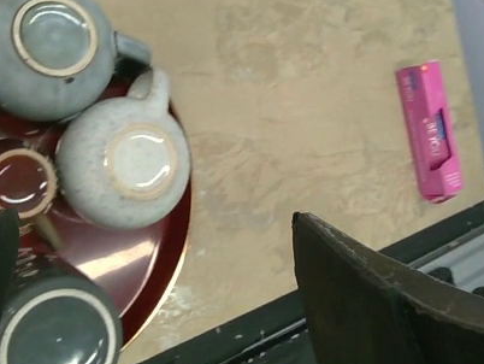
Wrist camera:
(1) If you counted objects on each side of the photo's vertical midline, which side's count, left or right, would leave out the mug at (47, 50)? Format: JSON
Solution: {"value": "right"}
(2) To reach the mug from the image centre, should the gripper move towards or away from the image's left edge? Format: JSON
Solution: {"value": "towards"}
